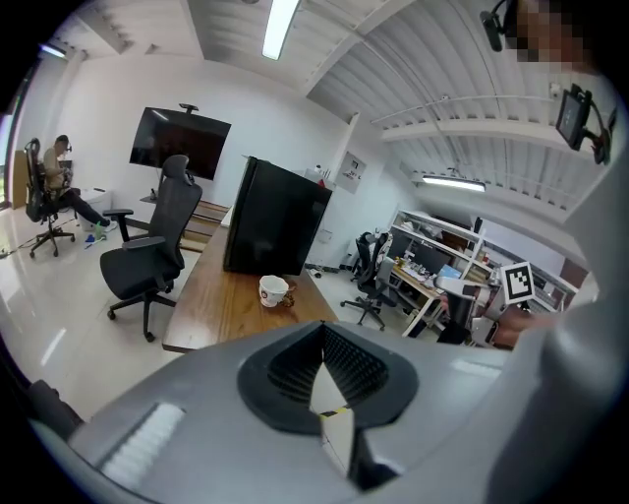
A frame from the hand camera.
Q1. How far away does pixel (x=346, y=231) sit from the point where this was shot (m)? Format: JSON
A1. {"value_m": 2.72}

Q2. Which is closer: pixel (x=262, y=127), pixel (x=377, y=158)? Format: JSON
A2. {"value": "pixel (x=262, y=127)"}

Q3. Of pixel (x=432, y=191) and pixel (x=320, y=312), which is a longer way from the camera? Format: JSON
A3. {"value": "pixel (x=432, y=191)"}

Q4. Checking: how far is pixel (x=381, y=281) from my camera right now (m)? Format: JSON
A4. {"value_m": 1.59}

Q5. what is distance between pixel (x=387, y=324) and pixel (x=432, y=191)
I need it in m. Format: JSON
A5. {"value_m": 3.43}

